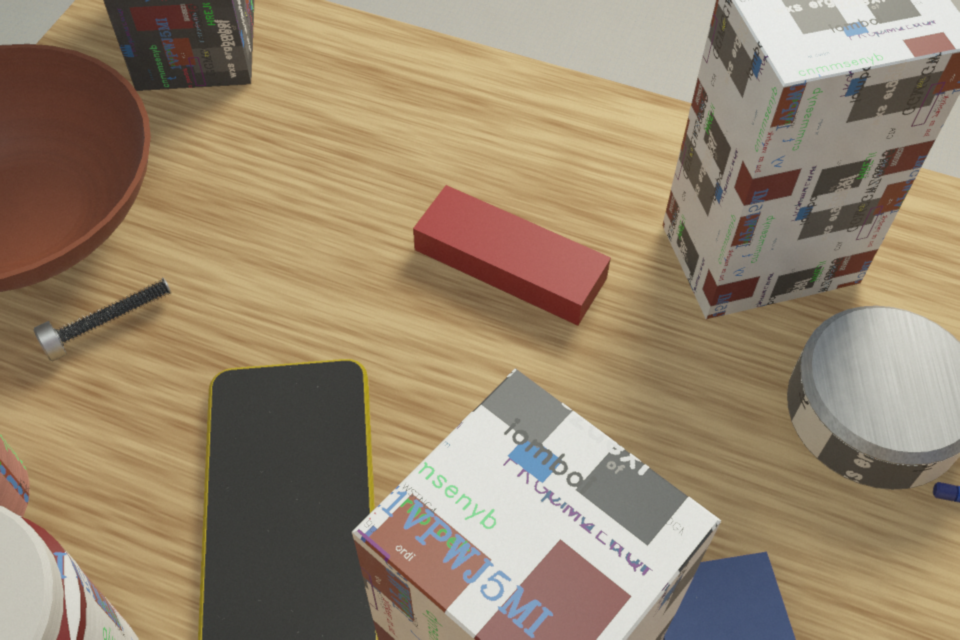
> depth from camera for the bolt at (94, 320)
The z-distance from the camera to the bolt at (94, 320) is 538 millimeters.
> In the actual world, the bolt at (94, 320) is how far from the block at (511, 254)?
Measured point to point, the bolt at (94, 320) and the block at (511, 254) are 212 millimeters apart.
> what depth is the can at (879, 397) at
The photo places the can at (879, 397) at a depth of 492 millimeters.
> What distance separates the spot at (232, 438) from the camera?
The spot at (232, 438) sits 508 millimeters from the camera.
